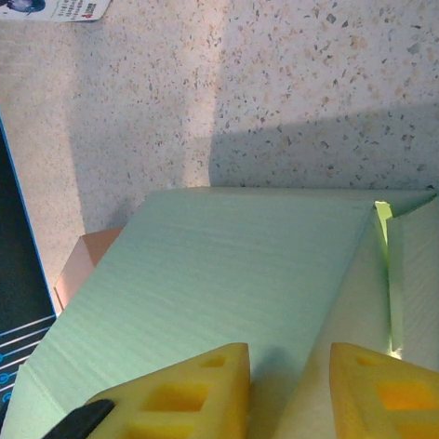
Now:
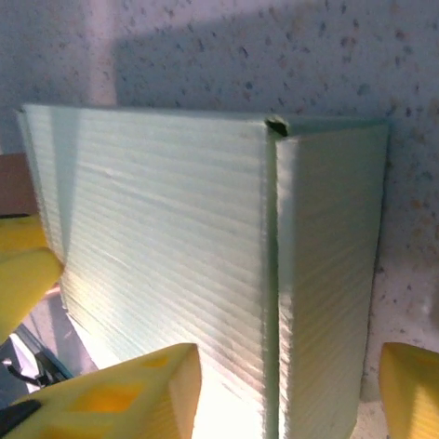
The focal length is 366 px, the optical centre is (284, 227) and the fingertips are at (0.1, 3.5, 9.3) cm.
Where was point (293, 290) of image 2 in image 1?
[402, 311]
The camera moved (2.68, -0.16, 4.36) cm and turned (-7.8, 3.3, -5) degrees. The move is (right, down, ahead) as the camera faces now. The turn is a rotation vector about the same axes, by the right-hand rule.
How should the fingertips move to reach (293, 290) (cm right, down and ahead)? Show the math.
In image 1: (402, 311)
Lens distortion: small
Without the rotation = (402, 311) rotated by (7.8, -3.3, 5) degrees = (371, 268)
Parallax in x = 371 - 293 = 78 px
Pixels from centre = 371 - 284 = 87 px
Depth = (focal length · move right - pixels from centre · move ahead) / parallax = (366 · 2.68 - 87 · 4.36) / 78 = (980.88 - 379.32) / 78 = 601.56 / 78 = 7.7 cm
Right of the camera = (x - centre x) · depth / focal length = (293 - 284) · 7.7 / 366 = 0.2 cm
Down from the camera = (y - centre y) · depth / focal length = (290 - 227) · 7.7 / 366 = 1.3 cm
Offset = (right, down, depth) - fingertips = (0.2, 1.3, 7.7) - (0.1, 3.5, 9.3) = (0.1, -2.2, -1.6) cm
Between the fingers? no
